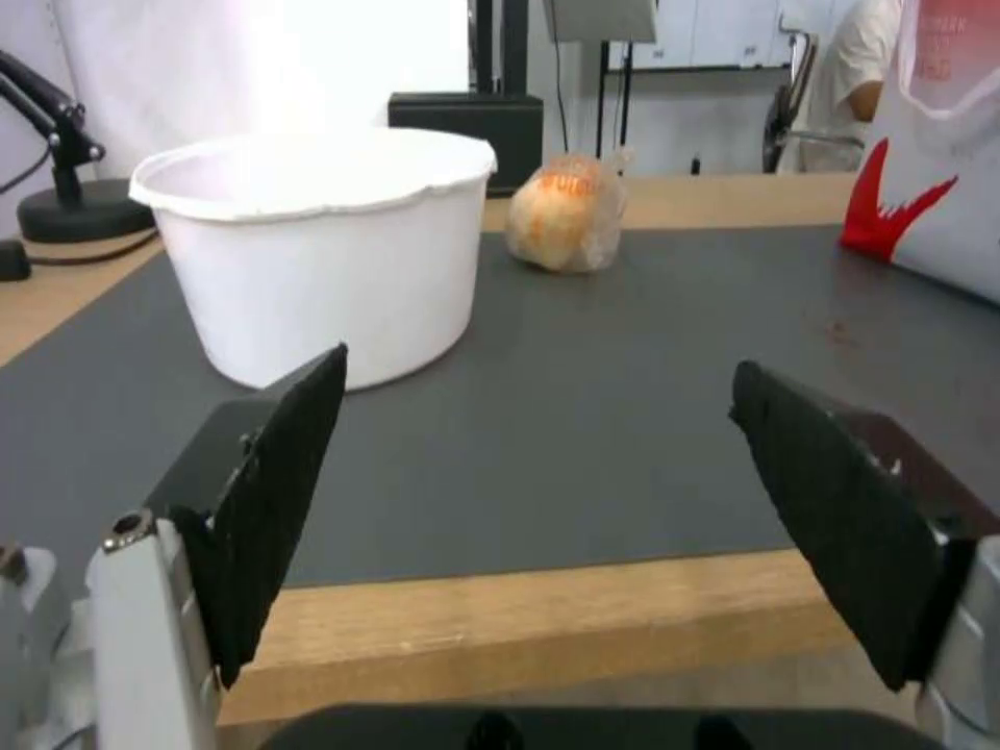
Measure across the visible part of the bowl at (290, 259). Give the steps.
Physical span ≈ 18.1 cm
Edges: (170, 259), (477, 259)
Span in pixels = 477 - 170 = 307 px
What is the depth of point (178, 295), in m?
0.423
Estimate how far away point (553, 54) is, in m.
2.758
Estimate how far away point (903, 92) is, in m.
0.415
